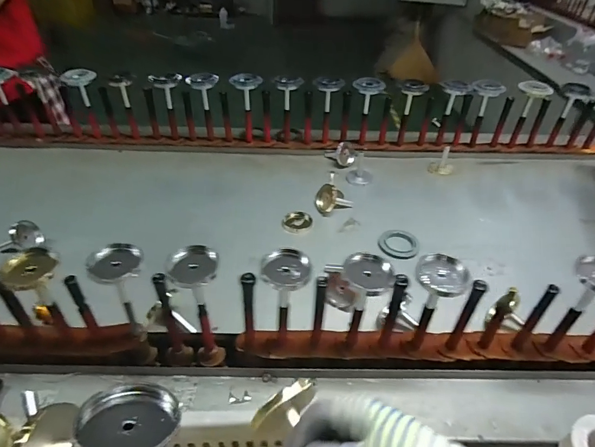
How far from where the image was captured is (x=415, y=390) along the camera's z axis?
1.838 feet

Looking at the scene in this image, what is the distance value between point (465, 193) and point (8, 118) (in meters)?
1.222

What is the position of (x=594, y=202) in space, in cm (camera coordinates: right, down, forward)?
(69.2, -4.9, 90.3)

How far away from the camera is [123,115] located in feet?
3.478

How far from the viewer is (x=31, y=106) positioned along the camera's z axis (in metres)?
1.024

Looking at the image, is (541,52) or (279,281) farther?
(541,52)

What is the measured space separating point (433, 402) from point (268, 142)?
758mm

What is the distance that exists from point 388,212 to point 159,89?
65.0 cm

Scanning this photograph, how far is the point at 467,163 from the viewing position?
1.047m

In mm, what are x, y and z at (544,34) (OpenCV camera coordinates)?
(1429, -1088, 2241)

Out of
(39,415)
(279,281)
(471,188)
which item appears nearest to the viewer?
(39,415)

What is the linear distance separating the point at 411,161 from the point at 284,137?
0.349 meters

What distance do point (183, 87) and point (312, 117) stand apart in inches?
13.11

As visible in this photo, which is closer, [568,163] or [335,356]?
[335,356]

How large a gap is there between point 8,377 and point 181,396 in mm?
268

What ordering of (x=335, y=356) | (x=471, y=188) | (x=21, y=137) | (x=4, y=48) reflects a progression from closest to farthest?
1. (x=335, y=356)
2. (x=471, y=188)
3. (x=21, y=137)
4. (x=4, y=48)

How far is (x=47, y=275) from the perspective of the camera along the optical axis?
48.3 centimetres

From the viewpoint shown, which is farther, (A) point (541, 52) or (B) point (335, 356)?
(A) point (541, 52)

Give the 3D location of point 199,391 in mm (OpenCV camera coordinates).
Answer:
(-141, 243, 560)

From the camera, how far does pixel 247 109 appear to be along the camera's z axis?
39.79 inches

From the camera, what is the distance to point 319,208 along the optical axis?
2.872ft

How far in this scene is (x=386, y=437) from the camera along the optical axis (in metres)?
0.287

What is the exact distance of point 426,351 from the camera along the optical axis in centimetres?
58.6
